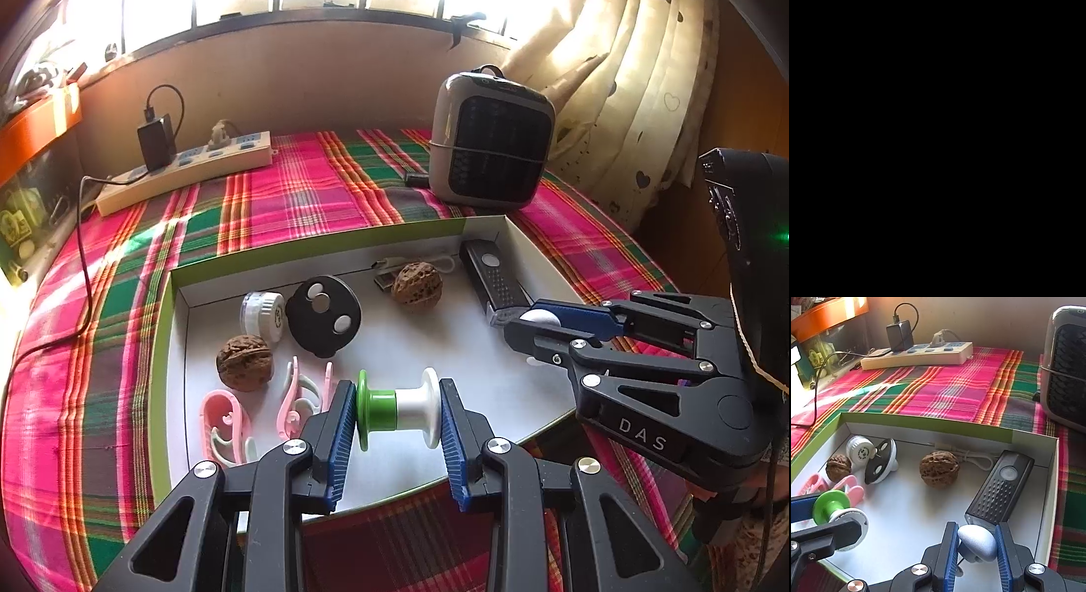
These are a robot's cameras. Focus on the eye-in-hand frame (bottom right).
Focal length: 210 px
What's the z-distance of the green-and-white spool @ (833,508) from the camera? Depth: 5.1 in.
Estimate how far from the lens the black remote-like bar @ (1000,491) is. I'd estimate 5.3 in.
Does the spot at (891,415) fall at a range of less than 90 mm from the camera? No
